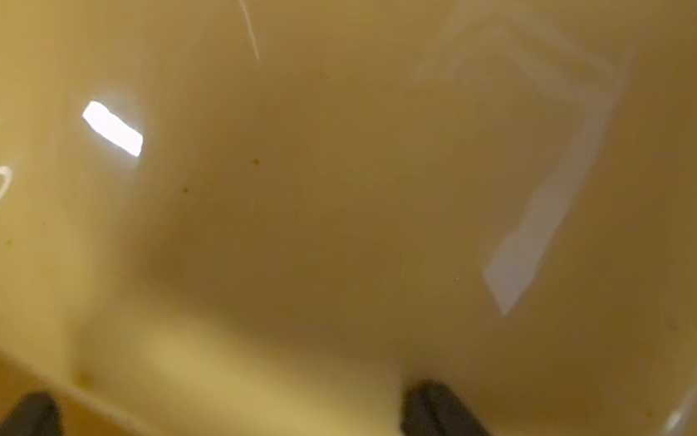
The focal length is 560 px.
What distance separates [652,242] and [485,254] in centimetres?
2.2

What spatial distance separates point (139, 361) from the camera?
103 millimetres

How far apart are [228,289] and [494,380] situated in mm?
45

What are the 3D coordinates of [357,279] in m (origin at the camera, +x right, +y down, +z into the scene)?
(0.001, 0.008, 0.093)

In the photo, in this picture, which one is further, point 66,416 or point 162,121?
point 66,416

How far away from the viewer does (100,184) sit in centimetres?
8.6

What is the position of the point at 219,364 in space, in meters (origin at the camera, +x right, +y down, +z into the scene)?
(-0.024, 0.024, 0.103)

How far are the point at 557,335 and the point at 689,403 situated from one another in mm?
23

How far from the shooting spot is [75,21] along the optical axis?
0.074 m

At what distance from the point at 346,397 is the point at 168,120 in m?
0.054

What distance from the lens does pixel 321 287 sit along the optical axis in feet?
0.308

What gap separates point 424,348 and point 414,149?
33 mm

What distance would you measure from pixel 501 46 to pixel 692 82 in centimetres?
2.5

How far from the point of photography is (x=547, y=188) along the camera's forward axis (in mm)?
87

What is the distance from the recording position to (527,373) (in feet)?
0.338

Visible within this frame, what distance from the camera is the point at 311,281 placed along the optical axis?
9.3 centimetres

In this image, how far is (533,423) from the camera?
0.357 ft

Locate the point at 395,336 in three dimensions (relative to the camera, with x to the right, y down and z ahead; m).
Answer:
(0.006, 0.017, 0.099)

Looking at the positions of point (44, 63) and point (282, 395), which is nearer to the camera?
point (44, 63)

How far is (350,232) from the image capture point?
8.9 centimetres

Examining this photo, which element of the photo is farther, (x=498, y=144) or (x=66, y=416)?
(x=66, y=416)
